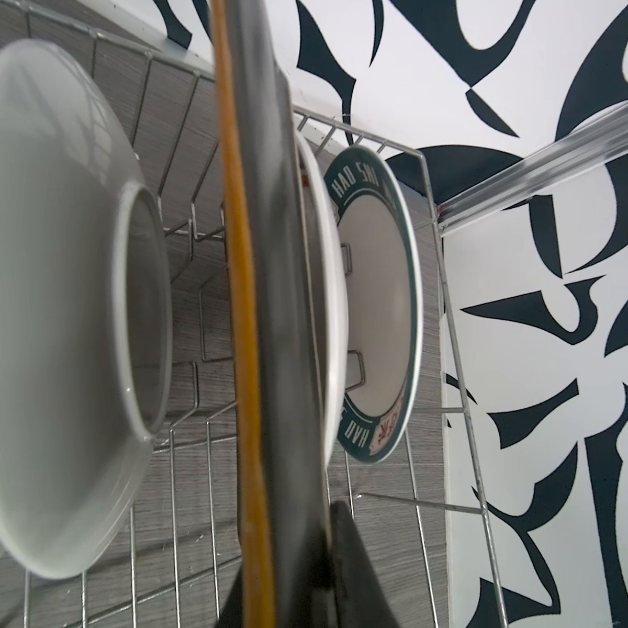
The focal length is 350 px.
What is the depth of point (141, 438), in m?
0.149
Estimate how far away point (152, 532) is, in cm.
24.4
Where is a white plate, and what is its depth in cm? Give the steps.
Pixel: (47, 194)
Opposite edges: (48, 43), (62, 577)
Size in the image = sqrt((62 - 48)^2 + (577 - 43)^2) = 534 px
Actual size: about 16.7 cm
Distance from the camera = focal length * actual size / size in the image = 350 * 16.7 / 534 = 10.9 cm
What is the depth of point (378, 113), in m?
0.413
